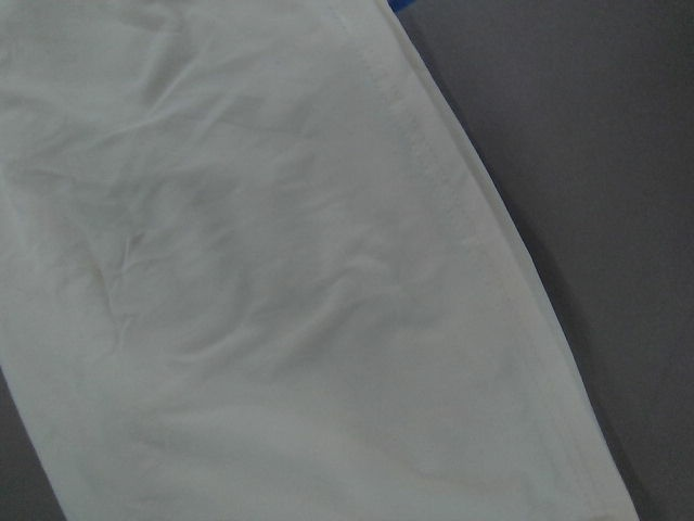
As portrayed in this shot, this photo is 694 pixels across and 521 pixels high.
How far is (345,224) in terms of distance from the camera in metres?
0.258

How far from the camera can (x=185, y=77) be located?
277mm

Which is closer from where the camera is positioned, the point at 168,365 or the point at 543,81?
the point at 543,81

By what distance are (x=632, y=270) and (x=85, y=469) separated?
306mm

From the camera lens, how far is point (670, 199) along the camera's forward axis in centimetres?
22.9

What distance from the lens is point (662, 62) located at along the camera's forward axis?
0.228m

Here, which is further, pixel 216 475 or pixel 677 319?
pixel 216 475

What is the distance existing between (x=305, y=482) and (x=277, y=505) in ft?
0.060

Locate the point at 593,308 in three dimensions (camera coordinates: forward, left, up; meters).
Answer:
(0.240, -0.117, -0.024)

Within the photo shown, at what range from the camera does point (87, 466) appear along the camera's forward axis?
0.280 meters

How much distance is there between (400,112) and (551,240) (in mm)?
98

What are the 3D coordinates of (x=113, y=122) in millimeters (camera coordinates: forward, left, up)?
(284, 133, 77)

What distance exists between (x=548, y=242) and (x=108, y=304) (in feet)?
0.788

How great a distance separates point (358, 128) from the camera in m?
0.256

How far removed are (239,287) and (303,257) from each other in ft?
0.128

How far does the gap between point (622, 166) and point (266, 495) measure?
0.241 m

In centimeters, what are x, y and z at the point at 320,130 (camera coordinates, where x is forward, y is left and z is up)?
(25.9, 1.4, 6.6)

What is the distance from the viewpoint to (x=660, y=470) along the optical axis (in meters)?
0.235

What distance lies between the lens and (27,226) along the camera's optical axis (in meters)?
0.306

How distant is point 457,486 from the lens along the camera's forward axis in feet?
0.824

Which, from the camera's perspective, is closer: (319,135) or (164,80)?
(319,135)
